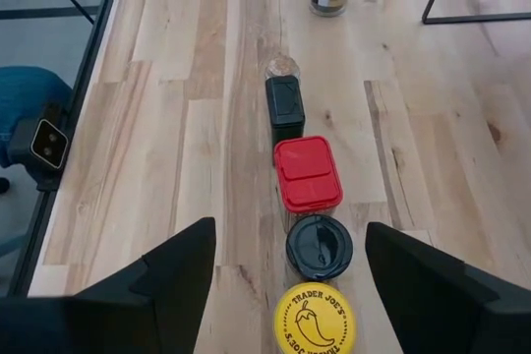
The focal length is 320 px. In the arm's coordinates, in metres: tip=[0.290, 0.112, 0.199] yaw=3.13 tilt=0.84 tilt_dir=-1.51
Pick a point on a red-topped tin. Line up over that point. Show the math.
Red-topped tin: at (311, 188)
Going straight down, the gripper lands at: (294, 283)
Offset right in the image ≈ 0.016 m
Offset up in the image ≈ 0.076 m
Image right, in the arm's axes = (cos(yaw), sin(yaw)) = (cos(3.13), sin(3.13)) = (-1.000, 0.012)
Image up, in the arm's axes = (-sin(yaw), cos(yaw)) = (-0.012, -1.000)
Move = offset right * image right + offset up * image up = 0.016 * (-1.000, 0.012) + 0.076 * (-0.012, -1.000) = (-0.017, -0.076) m
Goal = tip + move = (0.290, 0.112) + (-0.017, -0.076) = (0.273, 0.036) m
Length of the move = sqrt((-0.017)^2 + (-0.076)^2) = 0.078 m
Lined up before the move (within 0.02 m)? 0.078 >= 0.02, so no
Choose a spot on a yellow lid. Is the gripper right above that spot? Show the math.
Yellow lid: at (315, 320)
Going straight down, the gripper lands at: (294, 283)
Offset right in the image ≈ 0.011 m
Offset up in the image ≈ -0.022 m
Image right, in the arm's axes = (cos(yaw), sin(yaw)) = (cos(3.13), sin(3.13)) = (-1.000, 0.012)
Image up, in the arm's axes = (-sin(yaw), cos(yaw)) = (-0.012, -1.000)
Move = offset right * image right + offset up * image up = 0.011 * (-1.000, 0.012) + (-0.022) * (-0.012, -1.000) = (-0.011, 0.022) m
Goal = tip + move = (0.290, 0.112) + (-0.011, 0.022) = (0.279, 0.134) m
Length of the move = sqrt((-0.011)^2 + 0.022^2) = 0.025 m
Lined up (within 0.02 m)? 0.025 >= 0.02, so no
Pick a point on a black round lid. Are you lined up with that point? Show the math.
Black round lid: at (319, 245)
Going straight down, the gripper lands at: (294, 283)
Offset right in the image ≈ 0.017 m
Offset up in the image ≈ 0.024 m
Image right, in the arm's axes = (cos(yaw), sin(yaw)) = (cos(3.13), sin(3.13)) = (-1.000, 0.012)
Image up, in the arm's axes = (-sin(yaw), cos(yaw)) = (-0.012, -1.000)
Move = offset right * image right + offset up * image up = 0.017 * (-1.000, 0.012) + 0.024 * (-0.012, -1.000) = (-0.017, -0.024) m
Goal = tip + move = (0.290, 0.112) + (-0.017, -0.024) = (0.273, 0.088) m
Length of the move = sqrt((-0.017)^2 + (-0.024)^2) = 0.029 m
Lined up (within 0.02 m)? 0.029 >= 0.02, so no
